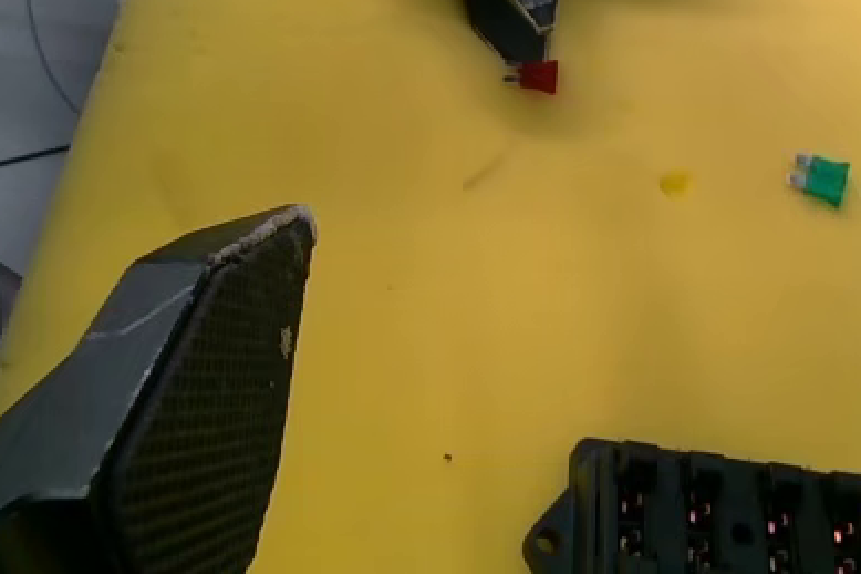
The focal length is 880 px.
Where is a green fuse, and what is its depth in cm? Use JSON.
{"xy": [815, 176], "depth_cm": 29.6}
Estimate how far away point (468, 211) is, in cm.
25.6
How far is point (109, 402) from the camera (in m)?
0.062
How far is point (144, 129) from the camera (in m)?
0.254
